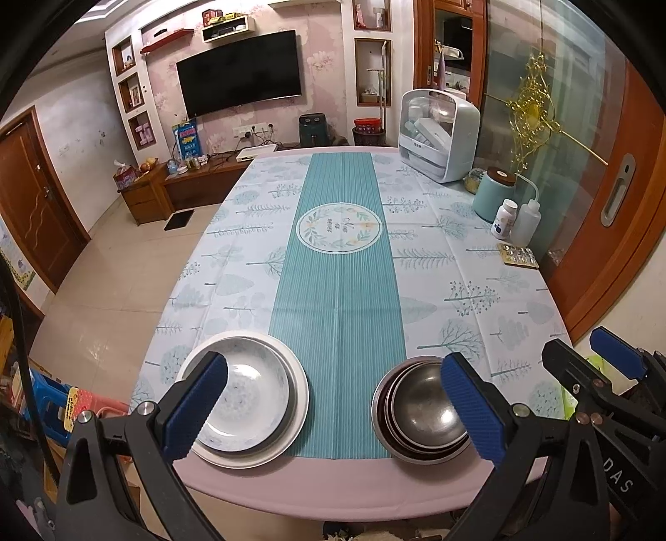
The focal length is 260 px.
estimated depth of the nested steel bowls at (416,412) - 25.0 cm
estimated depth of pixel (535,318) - 37.0 cm
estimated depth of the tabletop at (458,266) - 46.5 cm
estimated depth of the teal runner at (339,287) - 44.7 cm
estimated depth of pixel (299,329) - 39.5 cm
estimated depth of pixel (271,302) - 43.4 cm
